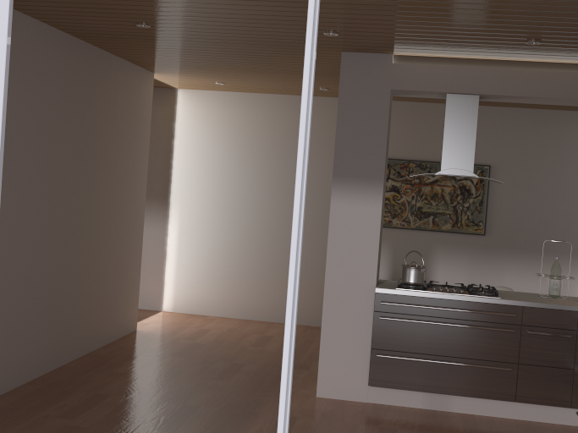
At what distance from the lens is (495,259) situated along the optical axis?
8479 mm

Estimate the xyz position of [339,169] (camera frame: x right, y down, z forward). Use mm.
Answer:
(395, -365, 5811)

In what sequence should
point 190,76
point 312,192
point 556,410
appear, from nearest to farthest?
point 556,410, point 190,76, point 312,192

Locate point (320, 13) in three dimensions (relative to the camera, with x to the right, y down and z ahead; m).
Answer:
(0.19, -1.24, 4.56)

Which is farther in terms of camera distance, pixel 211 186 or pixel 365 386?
pixel 211 186

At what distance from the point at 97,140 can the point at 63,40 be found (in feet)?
3.44

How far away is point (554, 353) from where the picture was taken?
5496mm

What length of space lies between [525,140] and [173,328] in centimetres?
444

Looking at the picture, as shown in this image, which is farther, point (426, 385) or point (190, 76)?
point (190, 76)

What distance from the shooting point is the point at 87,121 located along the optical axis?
21.0ft

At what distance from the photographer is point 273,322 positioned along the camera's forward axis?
893 cm

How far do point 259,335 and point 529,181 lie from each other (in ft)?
11.4

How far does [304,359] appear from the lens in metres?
7.16

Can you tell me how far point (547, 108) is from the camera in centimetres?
826

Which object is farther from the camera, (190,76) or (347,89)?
(190,76)

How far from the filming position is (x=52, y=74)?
5750 mm

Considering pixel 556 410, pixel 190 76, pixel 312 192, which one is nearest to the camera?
pixel 556 410

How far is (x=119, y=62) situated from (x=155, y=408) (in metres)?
3.27

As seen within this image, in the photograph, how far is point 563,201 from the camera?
27.3ft

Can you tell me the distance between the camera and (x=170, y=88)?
909 centimetres

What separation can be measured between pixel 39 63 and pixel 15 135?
0.61 m

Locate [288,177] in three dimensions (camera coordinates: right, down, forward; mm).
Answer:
(-9, -466, 8863)

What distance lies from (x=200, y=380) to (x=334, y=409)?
1.19m
